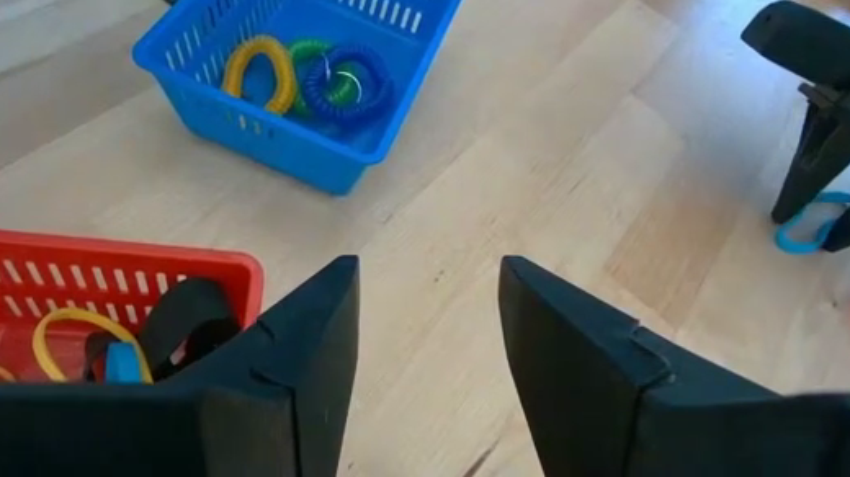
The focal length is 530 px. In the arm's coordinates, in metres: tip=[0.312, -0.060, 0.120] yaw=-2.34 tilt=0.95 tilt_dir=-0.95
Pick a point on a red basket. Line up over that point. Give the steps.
Red basket: at (48, 298)
Where the gripper would land: (329, 405)
Error right in the image ≈ -0.108 m
Error up in the image ≈ 0.027 m
Image right, in the arm's axes = (cos(yaw), sin(yaw)) = (cos(-2.34), sin(-2.34)) = (-0.696, -0.718)
Image up, in the arm's axes = (-sin(yaw), cos(yaw)) = (0.718, -0.696)
Move = error right × image right + error up × image up = -0.108 × (-0.696, -0.718) + 0.027 × (0.718, -0.696) = (0.095, 0.059) m
Target = tip + move = (0.312, -0.060) + (0.095, 0.059) = (0.407, -0.001) m
Length of the move = √(0.095² + 0.059²) = 0.112 m
Lined up already (within 0.02 m)? 0.112 ≥ 0.02, so no
